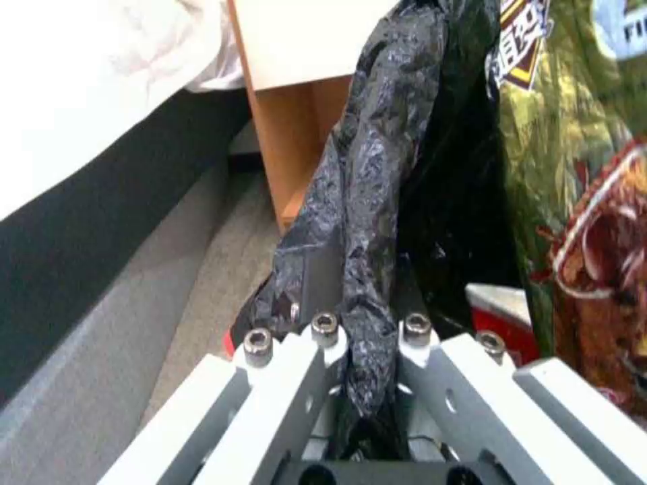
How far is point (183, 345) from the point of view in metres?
0.59

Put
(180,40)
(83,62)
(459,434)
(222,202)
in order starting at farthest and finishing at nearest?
(222,202)
(180,40)
(83,62)
(459,434)

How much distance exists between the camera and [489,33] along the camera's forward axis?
130 millimetres

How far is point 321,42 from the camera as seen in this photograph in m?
0.51

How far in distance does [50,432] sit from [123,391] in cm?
10.4

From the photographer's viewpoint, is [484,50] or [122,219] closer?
[484,50]

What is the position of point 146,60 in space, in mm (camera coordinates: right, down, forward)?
(-211, -164, 382)

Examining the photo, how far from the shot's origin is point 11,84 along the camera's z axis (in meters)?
0.26

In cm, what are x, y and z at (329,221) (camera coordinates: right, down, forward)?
(0.2, -0.7, 12.0)

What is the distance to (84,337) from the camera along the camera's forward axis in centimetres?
37.6

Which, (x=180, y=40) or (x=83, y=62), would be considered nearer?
(x=83, y=62)

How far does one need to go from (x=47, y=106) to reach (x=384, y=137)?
13.00 inches

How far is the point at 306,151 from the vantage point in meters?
0.79

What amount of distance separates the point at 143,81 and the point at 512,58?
39.9 cm

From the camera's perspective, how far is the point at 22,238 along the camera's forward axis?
304 mm

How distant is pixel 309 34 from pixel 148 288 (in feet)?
1.27

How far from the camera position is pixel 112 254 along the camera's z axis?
16.23 inches
